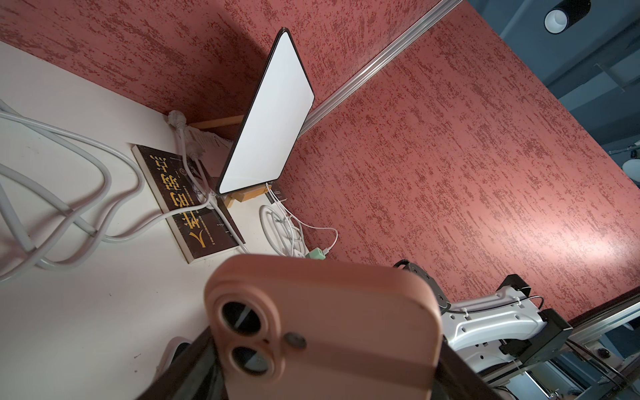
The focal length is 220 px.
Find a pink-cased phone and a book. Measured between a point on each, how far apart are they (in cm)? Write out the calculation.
Pink-cased phone: pixel (316, 325), depth: about 6.3 cm
Book: pixel (201, 232), depth: about 38.3 cm
Difference in the image plane: about 19.9 cm
Depth difference = 38.3 - 6.3 = 32.0 cm
Distance = sqrt(difference in the image plane^2 + depth difference^2) = sqrt(19.9^2 + 32.0^2) = 37.7 cm
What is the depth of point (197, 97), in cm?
52.6
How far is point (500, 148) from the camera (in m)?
0.738
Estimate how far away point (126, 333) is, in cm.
23.0
